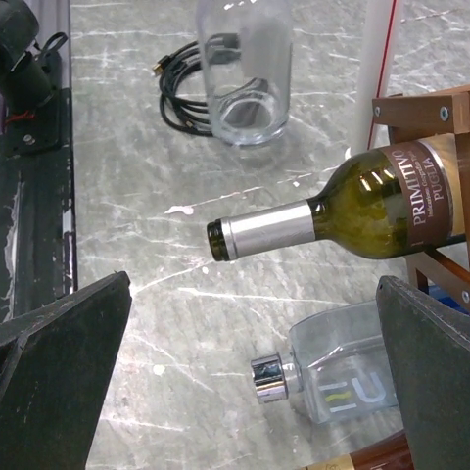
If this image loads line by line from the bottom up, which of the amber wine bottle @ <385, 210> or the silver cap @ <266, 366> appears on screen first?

The silver cap.

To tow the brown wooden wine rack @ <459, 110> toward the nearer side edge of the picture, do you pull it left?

No.

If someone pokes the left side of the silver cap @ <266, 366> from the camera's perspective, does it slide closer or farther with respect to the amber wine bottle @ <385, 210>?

Closer.

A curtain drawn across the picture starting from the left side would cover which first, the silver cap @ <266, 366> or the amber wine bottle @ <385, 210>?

The silver cap.

